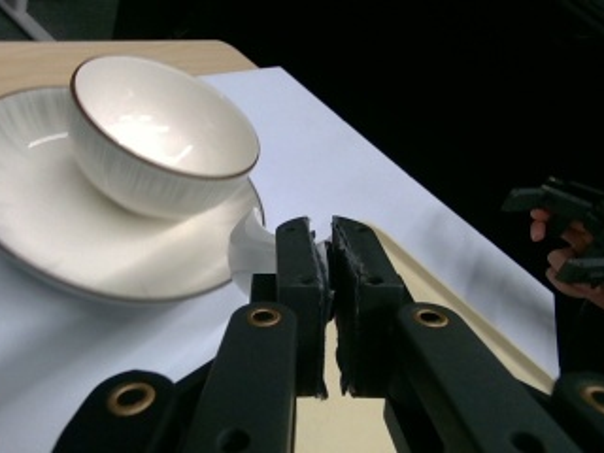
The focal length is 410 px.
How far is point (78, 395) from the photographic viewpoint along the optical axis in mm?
182

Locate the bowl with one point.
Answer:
[157, 133]

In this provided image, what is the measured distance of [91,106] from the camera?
0.798ft

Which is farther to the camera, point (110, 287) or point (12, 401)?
point (110, 287)

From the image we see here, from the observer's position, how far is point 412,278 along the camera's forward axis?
1.324ft

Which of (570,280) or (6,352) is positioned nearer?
(6,352)

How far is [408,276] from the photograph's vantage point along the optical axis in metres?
0.403

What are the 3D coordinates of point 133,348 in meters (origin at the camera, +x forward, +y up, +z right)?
(0.211, -0.064, -0.089)

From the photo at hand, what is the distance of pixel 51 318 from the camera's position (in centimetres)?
19.8

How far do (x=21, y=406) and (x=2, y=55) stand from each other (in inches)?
12.28

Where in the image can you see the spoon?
(250, 253)

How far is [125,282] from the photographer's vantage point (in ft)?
0.734

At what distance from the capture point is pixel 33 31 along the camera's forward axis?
4.875 ft

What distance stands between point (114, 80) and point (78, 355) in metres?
0.168

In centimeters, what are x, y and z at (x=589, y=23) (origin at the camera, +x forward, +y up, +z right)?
(79.0, 38.3, 54.2)

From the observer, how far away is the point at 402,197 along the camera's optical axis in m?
0.532

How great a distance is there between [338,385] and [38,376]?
0.171m

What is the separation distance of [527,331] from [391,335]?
467mm

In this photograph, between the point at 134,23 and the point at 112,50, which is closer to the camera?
the point at 112,50
